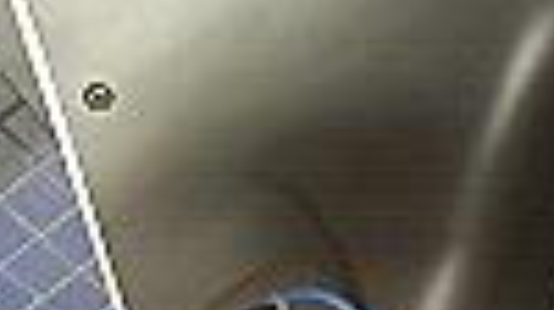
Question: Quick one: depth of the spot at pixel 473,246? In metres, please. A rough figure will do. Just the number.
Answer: 0.19

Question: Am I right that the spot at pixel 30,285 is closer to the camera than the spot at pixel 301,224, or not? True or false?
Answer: False

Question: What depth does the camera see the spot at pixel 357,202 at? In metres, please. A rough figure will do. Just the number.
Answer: 0.19

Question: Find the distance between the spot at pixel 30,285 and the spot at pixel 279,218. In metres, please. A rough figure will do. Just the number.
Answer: 0.45

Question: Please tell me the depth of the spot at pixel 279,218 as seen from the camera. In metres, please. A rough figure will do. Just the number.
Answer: 0.18

